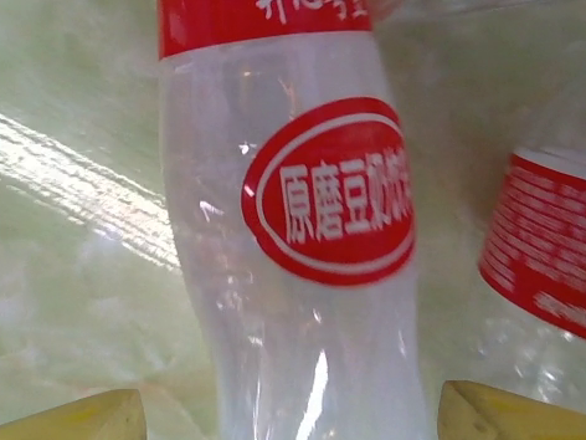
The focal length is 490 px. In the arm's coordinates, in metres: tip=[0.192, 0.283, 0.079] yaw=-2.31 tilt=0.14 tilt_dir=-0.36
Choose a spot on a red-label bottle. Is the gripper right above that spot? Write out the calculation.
Red-label bottle: pixel (298, 318)
Where the gripper would land: (291, 409)
Offset right in the picture ≈ 0.002 m
Offset up in the picture ≈ 0.018 m
Picture right, in the arm's axes = (cos(yaw), sin(yaw)) = (cos(-2.31), sin(-2.31)) = (-0.674, -0.739)
Picture up, in the arm's axes = (-sin(yaw), cos(yaw)) = (0.739, -0.674)
Move = offset right · picture right + offset up · picture up = 0.002 · (-0.674, -0.739) + 0.018 · (0.739, -0.674) = (0.012, -0.014) m
Goal = tip + move = (0.192, 0.283) + (0.012, -0.014) = (0.204, 0.269) m
Length of the move = √(0.012² + (-0.014)²) = 0.018 m
Lined up (within 0.02 m)? 0.018 < 0.02, so yes
